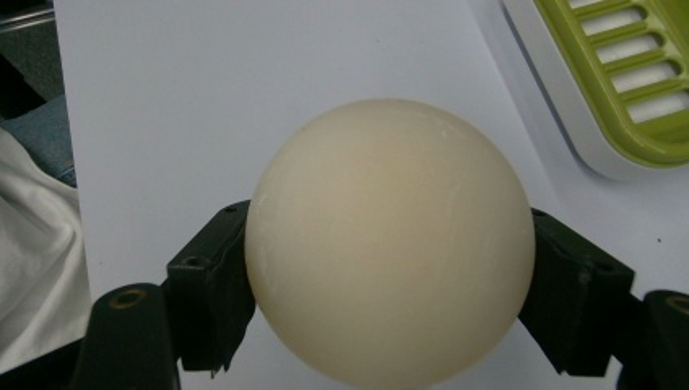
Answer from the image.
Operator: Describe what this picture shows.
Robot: A black gripper holds a smooth, rounded cream-coloured object over a white surface, with part of a green and white slatted dish at the top right and some fabric at the left.
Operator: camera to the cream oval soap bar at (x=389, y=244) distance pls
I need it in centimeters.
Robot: Looking through the camera, the cream oval soap bar at (x=389, y=244) is about 6.7 cm away.
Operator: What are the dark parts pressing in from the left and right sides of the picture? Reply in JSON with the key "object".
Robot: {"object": "gripper fingers"}
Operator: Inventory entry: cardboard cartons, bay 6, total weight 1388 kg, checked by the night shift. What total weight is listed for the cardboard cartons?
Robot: 1388 kg
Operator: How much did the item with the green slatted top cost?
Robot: The photo doesn't show what it cost, so I can't tell.
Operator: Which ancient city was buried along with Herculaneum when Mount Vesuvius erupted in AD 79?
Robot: Pompeii was buried in that eruption.
